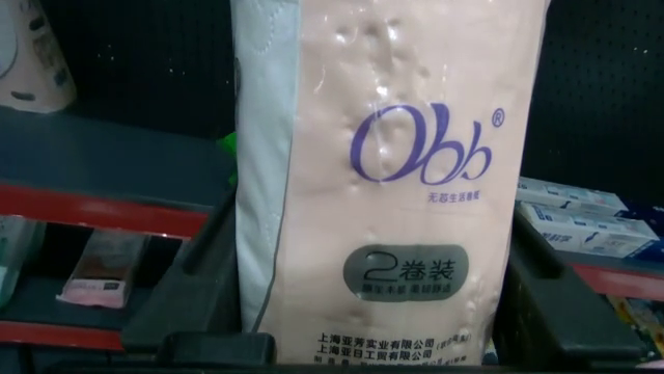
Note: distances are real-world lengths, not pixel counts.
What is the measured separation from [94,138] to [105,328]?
0.424 metres

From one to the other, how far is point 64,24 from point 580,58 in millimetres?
830

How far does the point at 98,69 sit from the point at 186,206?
31.4 cm

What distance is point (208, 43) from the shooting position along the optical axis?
1.758 ft

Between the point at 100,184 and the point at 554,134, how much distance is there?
2.557 feet

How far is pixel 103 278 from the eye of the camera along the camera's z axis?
71.2 centimetres

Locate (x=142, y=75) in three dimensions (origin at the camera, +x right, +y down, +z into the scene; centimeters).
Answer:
(-30.7, -18.3, 55.5)

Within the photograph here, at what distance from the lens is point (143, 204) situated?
40.0 centimetres

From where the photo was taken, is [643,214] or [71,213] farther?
[643,214]

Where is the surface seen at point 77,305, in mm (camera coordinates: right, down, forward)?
(-517, 243, 695)

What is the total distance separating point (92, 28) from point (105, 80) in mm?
78

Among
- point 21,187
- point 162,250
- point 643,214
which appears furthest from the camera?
point 162,250

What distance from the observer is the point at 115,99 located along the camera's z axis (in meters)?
0.533

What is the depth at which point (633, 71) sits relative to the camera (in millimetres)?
606

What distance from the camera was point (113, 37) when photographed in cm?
51.8

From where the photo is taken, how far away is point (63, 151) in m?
0.446

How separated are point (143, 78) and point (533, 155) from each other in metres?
0.750

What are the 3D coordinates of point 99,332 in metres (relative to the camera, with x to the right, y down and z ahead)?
(-0.457, 0.288, 0.673)

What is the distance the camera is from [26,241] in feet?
2.293

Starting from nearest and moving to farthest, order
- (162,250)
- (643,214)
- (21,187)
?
(21,187)
(643,214)
(162,250)

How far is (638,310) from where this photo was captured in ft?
3.036

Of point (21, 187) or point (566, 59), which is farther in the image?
point (566, 59)
